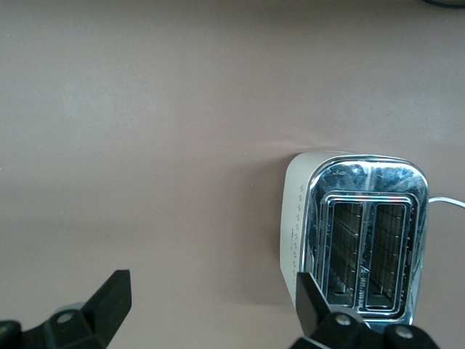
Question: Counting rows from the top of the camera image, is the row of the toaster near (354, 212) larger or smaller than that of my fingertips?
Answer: The row number is smaller for the toaster near (354, 212).

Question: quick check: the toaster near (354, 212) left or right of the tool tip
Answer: Looks like right.

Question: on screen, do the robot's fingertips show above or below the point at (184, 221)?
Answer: In the shot, the robot's fingertips are below the point at (184, 221).

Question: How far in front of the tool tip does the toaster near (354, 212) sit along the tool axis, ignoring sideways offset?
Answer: 19.1cm more.

